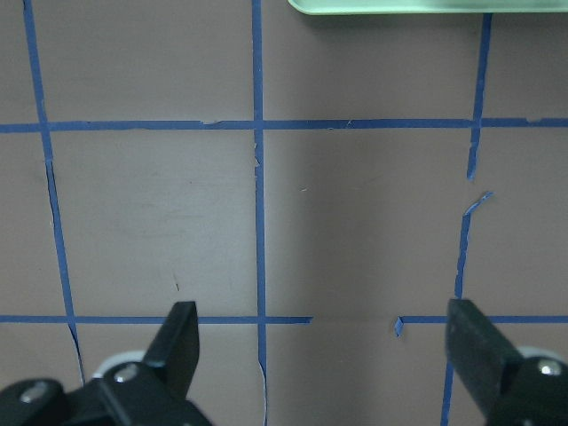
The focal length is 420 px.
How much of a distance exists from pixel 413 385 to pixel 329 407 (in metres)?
0.112

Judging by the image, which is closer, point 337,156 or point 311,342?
point 337,156

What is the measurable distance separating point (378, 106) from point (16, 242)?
447mm

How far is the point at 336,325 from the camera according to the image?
20.16 inches

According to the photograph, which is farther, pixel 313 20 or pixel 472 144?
pixel 472 144

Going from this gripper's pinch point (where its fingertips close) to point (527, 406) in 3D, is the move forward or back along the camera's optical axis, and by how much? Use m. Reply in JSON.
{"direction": "back", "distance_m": 0.078}

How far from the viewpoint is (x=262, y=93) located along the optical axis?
0.445m

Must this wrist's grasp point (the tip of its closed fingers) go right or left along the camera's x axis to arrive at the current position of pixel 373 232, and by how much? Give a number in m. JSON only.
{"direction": "right", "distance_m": 0.083}

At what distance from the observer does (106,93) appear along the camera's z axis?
447mm

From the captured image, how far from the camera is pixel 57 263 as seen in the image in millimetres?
494

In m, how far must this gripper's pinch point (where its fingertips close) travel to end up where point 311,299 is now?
0.351

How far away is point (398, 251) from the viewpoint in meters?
0.488

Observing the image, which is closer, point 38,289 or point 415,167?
point 415,167

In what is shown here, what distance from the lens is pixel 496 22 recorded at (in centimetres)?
42.5

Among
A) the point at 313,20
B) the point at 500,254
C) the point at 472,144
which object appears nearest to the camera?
the point at 313,20

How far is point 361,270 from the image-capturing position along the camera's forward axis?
1.620 ft

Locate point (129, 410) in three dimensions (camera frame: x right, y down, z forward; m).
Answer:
(-0.033, 0.041, 0.084)

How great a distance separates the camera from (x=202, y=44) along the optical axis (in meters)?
0.434

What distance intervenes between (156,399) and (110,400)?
1.1 cm

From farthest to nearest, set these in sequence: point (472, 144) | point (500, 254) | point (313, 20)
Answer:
1. point (500, 254)
2. point (472, 144)
3. point (313, 20)

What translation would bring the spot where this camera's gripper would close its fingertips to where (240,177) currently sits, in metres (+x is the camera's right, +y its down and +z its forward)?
(-0.069, -0.076, 0.308)

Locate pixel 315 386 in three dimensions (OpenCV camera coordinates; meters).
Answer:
(0.031, 0.226, 0.534)

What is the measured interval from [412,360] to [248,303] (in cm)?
22.0

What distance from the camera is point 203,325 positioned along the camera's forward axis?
51.2cm

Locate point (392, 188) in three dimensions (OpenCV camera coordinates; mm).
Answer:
(114, -26, 469)

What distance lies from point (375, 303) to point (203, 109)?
302 mm

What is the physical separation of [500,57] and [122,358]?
0.563m
